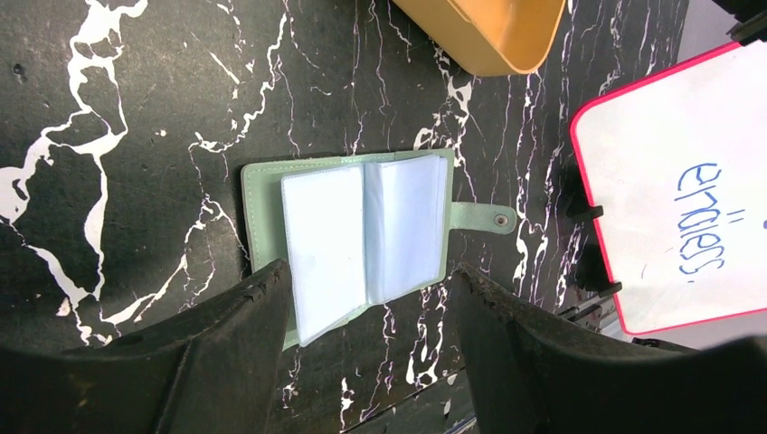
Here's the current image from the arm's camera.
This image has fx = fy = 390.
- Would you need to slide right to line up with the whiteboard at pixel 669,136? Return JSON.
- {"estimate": true}
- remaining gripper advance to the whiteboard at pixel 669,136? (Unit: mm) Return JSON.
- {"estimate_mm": 210}
